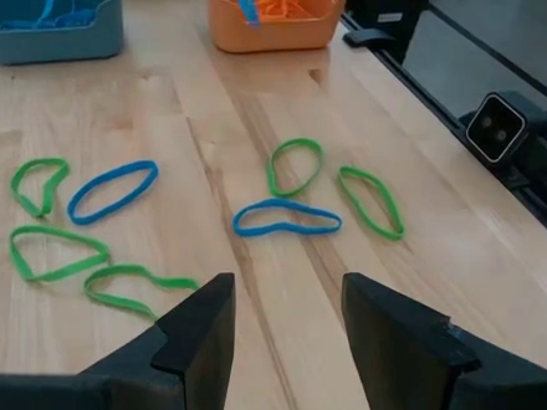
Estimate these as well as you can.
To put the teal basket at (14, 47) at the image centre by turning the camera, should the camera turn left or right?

left

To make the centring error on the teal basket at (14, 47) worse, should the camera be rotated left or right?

right

